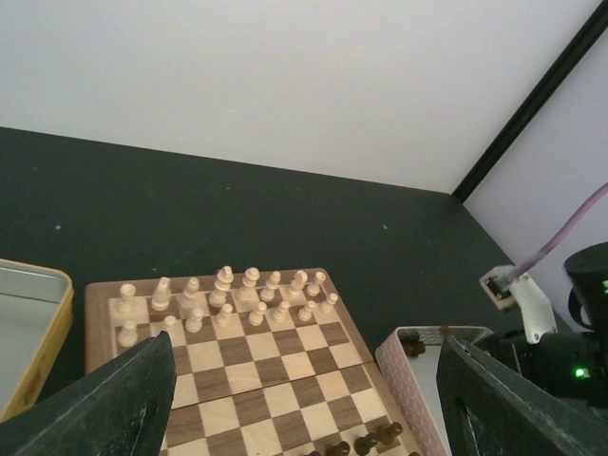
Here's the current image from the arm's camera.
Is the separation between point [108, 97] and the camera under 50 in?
Yes
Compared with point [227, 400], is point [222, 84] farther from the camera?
Yes
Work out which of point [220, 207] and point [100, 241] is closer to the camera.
Point [100, 241]
